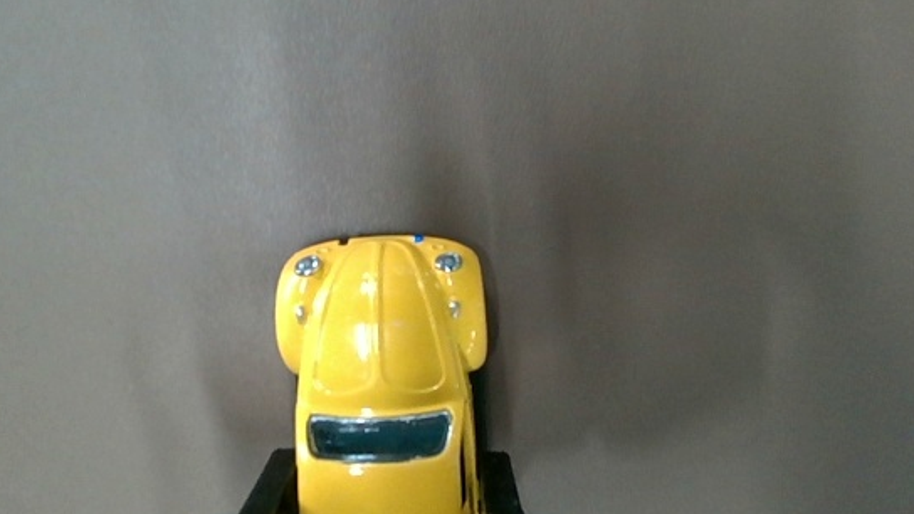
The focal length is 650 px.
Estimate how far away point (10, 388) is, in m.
0.162
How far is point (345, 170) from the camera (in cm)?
15.3
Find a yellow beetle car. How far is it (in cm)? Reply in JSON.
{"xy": [382, 336], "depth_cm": 13.2}
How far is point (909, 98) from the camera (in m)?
0.148
